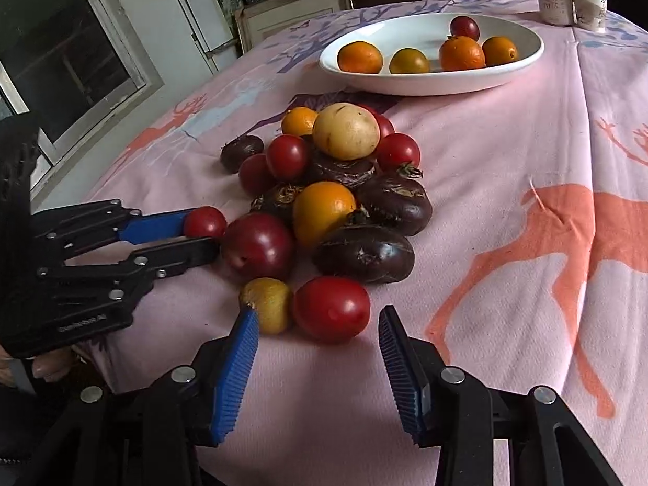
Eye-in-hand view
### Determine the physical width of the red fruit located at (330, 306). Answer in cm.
About 3cm, judging by the image.

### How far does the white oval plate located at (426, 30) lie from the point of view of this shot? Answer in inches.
15in.

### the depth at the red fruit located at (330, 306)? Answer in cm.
Looks like 13cm.

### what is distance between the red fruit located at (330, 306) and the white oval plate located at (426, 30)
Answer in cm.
Just about 42cm.

